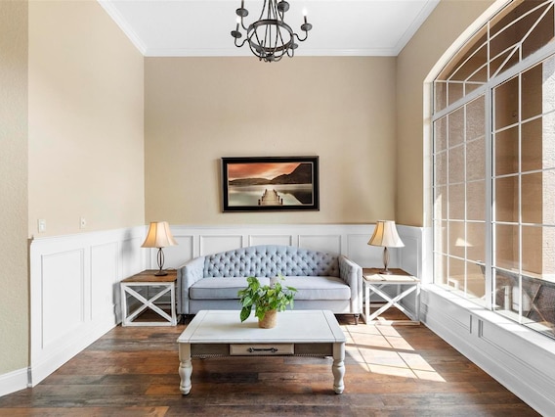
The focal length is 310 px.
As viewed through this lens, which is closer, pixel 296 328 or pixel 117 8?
pixel 296 328

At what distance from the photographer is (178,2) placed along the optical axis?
11.3 ft

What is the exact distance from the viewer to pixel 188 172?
455 centimetres

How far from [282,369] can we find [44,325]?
204cm

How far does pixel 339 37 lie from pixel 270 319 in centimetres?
371

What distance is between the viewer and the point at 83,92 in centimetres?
317

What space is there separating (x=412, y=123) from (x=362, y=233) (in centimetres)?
164

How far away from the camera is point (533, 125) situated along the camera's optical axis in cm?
241

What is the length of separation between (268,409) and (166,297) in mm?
2672

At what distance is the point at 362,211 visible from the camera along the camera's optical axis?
4.54m

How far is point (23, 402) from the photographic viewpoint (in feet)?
7.48

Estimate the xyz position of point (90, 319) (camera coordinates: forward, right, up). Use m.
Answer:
(3.26, -1.96, -1.16)

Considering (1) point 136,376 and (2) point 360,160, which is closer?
(1) point 136,376

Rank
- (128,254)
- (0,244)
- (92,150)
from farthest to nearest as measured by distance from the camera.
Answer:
(128,254) > (92,150) > (0,244)

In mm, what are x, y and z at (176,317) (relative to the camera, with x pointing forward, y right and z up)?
(3763, -1223, -1321)

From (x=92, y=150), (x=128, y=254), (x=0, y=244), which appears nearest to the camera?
(x=0, y=244)

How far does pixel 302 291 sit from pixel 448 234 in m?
1.80

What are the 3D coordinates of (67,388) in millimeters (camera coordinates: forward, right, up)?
(2461, -1654, -1417)

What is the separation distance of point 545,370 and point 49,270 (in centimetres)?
383

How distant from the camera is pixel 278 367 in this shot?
8.86 feet

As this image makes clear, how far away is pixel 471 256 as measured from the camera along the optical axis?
3111 mm

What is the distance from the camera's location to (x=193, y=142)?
454cm

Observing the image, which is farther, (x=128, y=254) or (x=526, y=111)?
(x=128, y=254)
